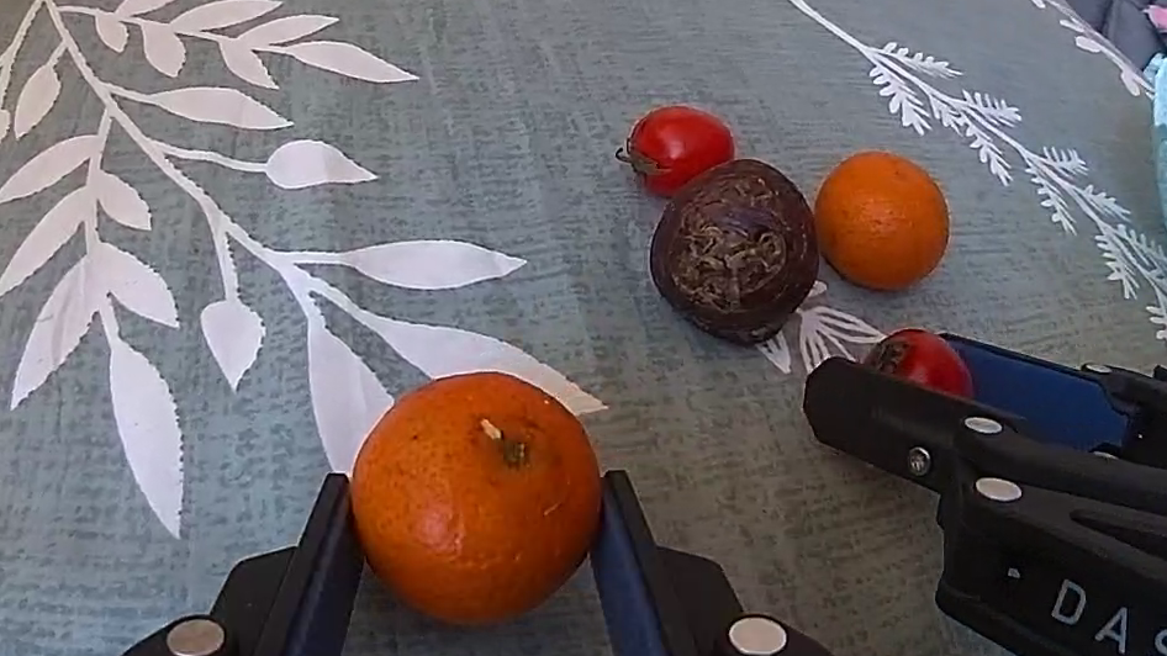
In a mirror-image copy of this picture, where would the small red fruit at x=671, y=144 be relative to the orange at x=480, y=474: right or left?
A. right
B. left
B. left
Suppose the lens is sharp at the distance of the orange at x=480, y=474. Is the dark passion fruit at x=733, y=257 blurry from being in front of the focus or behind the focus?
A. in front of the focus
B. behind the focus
B. behind the focus
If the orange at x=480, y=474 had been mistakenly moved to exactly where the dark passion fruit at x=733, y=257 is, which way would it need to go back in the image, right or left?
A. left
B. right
A. left
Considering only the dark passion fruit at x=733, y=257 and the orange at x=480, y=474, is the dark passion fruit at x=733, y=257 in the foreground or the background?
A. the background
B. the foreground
A. the background
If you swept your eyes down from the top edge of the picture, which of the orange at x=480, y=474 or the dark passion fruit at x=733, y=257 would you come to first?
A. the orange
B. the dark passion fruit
B. the dark passion fruit
